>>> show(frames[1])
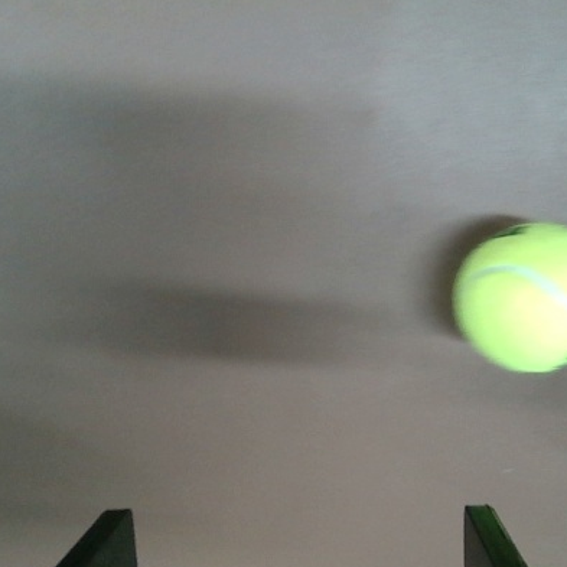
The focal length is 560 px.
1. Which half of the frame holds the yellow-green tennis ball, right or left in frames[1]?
right
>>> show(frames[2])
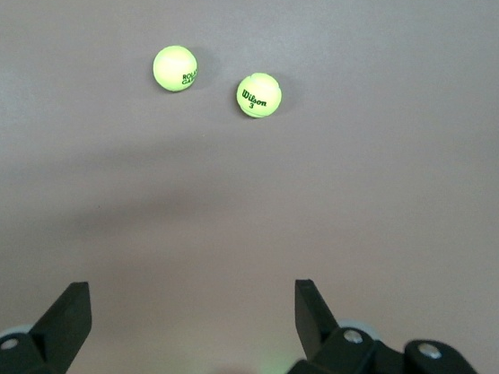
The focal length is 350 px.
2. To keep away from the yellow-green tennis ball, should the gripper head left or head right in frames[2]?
right
